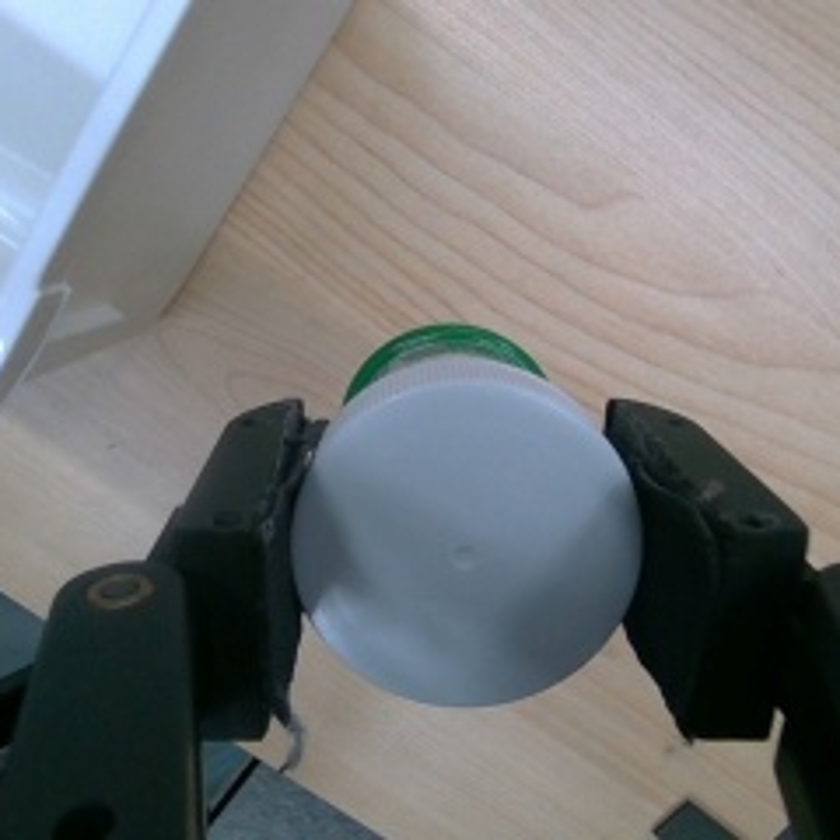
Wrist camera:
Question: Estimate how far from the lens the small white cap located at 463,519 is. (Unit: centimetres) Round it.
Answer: 8 centimetres

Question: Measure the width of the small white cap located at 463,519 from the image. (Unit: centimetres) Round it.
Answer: 4 centimetres

